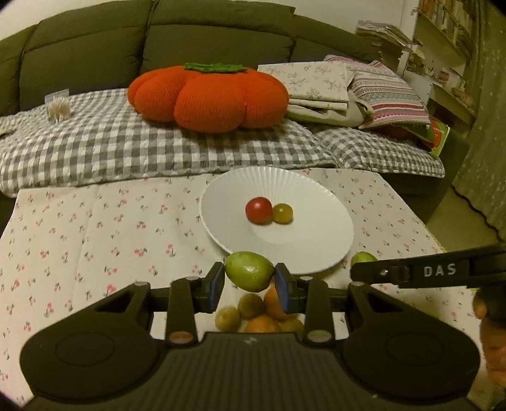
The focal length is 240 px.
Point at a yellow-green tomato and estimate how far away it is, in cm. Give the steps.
Position in the image: (282, 213)
Edge pixels: (272, 214), (293, 214)
Apparent span = 293 - 272 = 21 px
Physical span ≈ 3.1 cm
Depth = focal length × physical span / apparent span = 240 × 3.1 / 21 = 35.4 cm
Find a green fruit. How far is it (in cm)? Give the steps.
Position in the image: (249, 271)
Edge pixels: (225, 262), (270, 279)
Apparent span = √((270 - 225)² + (279 - 262)²) = 48 px
Physical span ≈ 3.2 cm
Depth = focal length × physical span / apparent span = 240 × 3.2 / 48 = 16.0 cm
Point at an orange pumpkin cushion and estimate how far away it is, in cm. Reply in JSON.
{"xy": [208, 94], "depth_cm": 36.9}
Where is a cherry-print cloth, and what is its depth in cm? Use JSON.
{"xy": [94, 237], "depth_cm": 27.5}
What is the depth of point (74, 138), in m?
0.340
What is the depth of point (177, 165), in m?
0.392
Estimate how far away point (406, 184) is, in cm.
65.2
